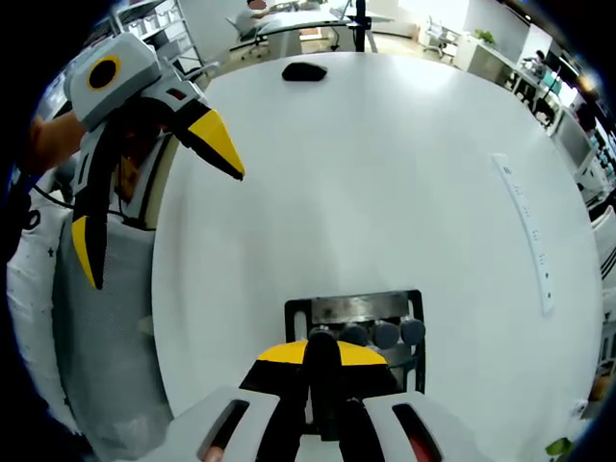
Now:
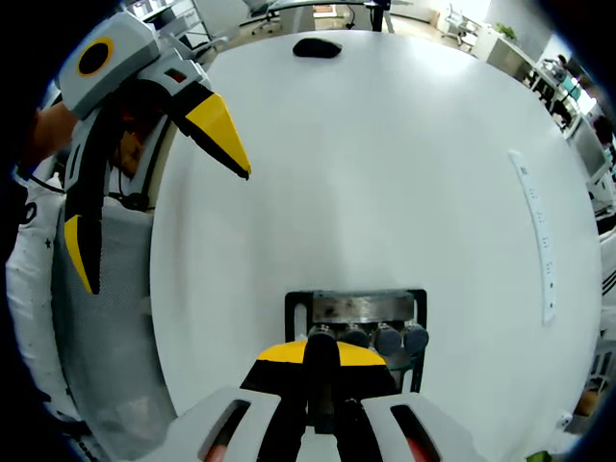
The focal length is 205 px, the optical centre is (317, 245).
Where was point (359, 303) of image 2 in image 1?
[356, 303]
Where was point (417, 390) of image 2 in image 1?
[421, 390]
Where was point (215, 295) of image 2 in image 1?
[214, 304]
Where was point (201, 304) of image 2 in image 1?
[200, 314]
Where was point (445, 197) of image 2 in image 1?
[431, 201]
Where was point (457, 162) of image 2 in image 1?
[441, 168]
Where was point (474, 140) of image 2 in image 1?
[457, 146]
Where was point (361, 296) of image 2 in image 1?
[357, 297]
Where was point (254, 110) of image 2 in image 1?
[248, 131]
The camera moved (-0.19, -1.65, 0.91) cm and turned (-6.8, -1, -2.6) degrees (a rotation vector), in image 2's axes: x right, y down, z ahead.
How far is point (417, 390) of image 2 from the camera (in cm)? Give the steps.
Match in image 1: (421, 390)
Lens distortion: too large to triangulate
Depth ≈ 15.6 cm
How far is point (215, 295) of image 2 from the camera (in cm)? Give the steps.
Match in image 1: (214, 304)
Lens distortion: too large to triangulate
Depth ≈ 19.2 cm
